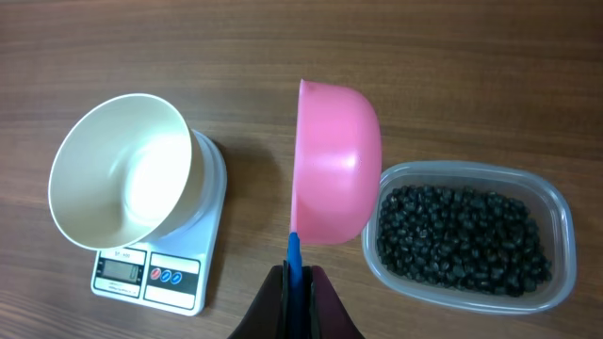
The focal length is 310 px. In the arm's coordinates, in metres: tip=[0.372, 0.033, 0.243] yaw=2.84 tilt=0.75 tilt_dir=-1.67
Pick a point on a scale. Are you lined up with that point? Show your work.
Scale: at (152, 274)
Spot straight below the gripper: (340, 269)
Error right in the picture ~ -0.219 m
Error up in the picture ~ -0.009 m
Picture right, in the arm's axes = (cos(yaw), sin(yaw)) = (cos(2.84), sin(2.84)) = (-0.955, 0.297)
Picture up, in the arm's axes = (-sin(yaw), cos(yaw)) = (-0.297, -0.955)
Move = error right * picture right + error up * picture up = -0.219 * (-0.955, 0.297) + (-0.009) * (-0.297, -0.955) = (0.212, -0.056) m
Goal = tip + move = (0.372, 0.033) + (0.212, -0.056) = (0.584, -0.023) m
Distance to move = sqrt(0.212**2 + (-0.056)**2) = 0.219 m
Lined up (within 0.02 m)? 0.219 >= 0.02, so no
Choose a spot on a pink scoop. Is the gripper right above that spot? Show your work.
Pink scoop: at (337, 141)
Spot straight below the gripper: (340, 269)
Error right in the picture ~ 0.014 m
Error up in the picture ~ 0.046 m
Picture right, in the arm's axes = (cos(yaw), sin(yaw)) = (cos(2.84), sin(2.84)) = (-0.955, 0.297)
Picture up, in the arm's axes = (-sin(yaw), cos(yaw)) = (-0.297, -0.955)
Move = error right * picture right + error up * picture up = 0.014 * (-0.955, 0.297) + 0.046 * (-0.297, -0.955) = (-0.027, -0.040) m
Goal = tip + move = (0.372, 0.033) + (-0.027, -0.040) = (0.345, -0.007) m
Distance to move = sqrt((-0.027)**2 + (-0.040)**2) = 0.048 m
Lined up (within 0.02 m)? 0.048 >= 0.02, so no
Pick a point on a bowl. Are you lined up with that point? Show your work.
Bowl: at (455, 174)
Spot straight below the gripper: (340, 269)
Error right in the picture ~ 0.109 m
Error up in the picture ~ 0.084 m
Picture right, in the arm's axes = (cos(yaw), sin(yaw)) = (cos(2.84), sin(2.84)) = (-0.955, 0.297)
Picture up, in the arm's axes = (-sin(yaw), cos(yaw)) = (-0.297, -0.955)
Move = error right * picture right + error up * picture up = 0.109 * (-0.955, 0.297) + 0.084 * (-0.297, -0.955) = (-0.129, -0.048) m
Goal = tip + move = (0.372, 0.033) + (-0.129, -0.048) = (0.243, -0.015) m
Distance to move = sqrt((-0.129)**2 + (-0.048)**2) = 0.138 m
Lined up (within 0.02 m)? 0.138 >= 0.02, so no
